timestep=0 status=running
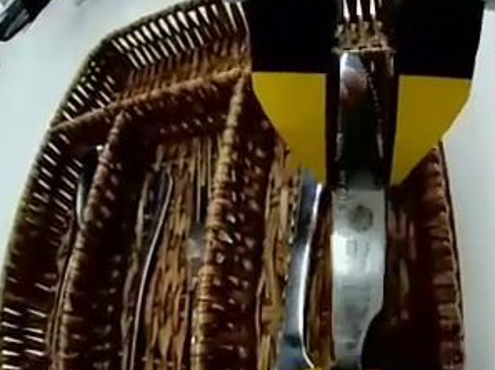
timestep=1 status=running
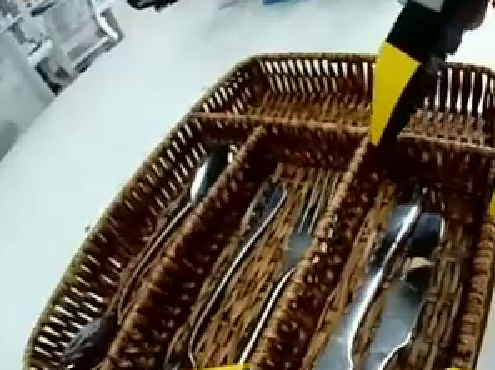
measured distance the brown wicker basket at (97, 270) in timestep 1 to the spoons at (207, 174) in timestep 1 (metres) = 0.118
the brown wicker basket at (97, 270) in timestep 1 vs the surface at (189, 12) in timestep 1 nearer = brown wicker basket at (97, 270) in timestep 1
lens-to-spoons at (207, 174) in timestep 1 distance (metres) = 0.285
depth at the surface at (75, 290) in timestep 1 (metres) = 0.239
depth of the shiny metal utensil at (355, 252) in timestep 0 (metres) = 0.116
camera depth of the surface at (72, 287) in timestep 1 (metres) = 0.236
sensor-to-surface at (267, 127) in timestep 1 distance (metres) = 0.263
